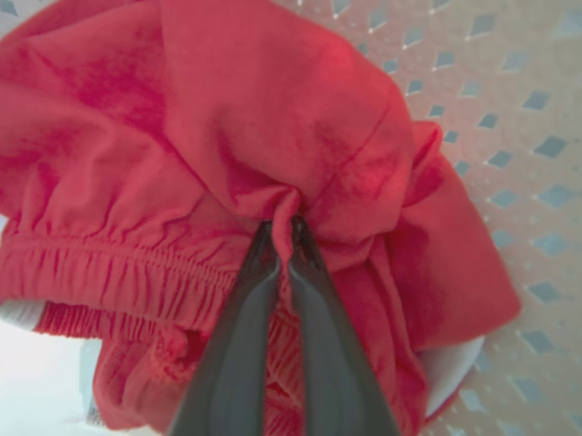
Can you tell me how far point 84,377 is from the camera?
0.443 feet

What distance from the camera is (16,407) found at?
0.427ft

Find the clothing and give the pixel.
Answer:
(251, 121)

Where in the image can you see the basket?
(555, 151)

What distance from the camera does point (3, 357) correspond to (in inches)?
4.99

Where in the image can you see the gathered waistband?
(130, 266)

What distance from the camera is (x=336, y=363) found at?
0.06 metres

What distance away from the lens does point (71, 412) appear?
0.444 feet

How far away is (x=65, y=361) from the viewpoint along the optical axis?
0.13 m

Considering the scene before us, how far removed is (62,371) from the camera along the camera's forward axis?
13.4 cm
